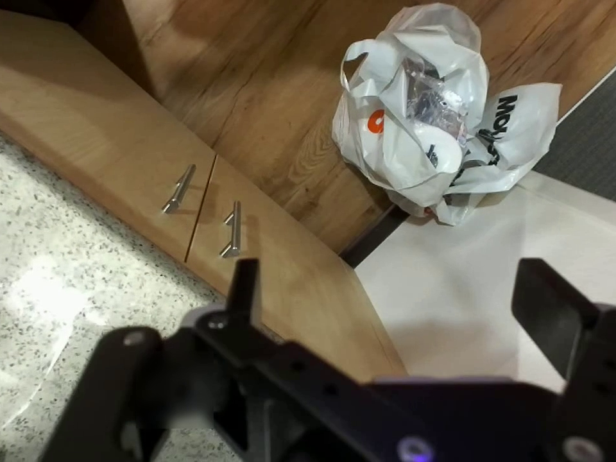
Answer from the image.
closer one? point (x=310, y=209) / point (x=255, y=302)
=> point (x=255, y=302)
How much farther than point (x=516, y=161) is point (x=258, y=86) from the camera?
=> 22.5 centimeters
From the camera's point of view, is point (x=594, y=156) or point (x=579, y=206) farther away?
=> point (x=594, y=156)
Depth estimate for point (x=460, y=344), please.
=> 77.5 centimeters
Checking: how far is point (x=579, y=206) from point (x=258, y=86)?
=> 67.5 centimeters
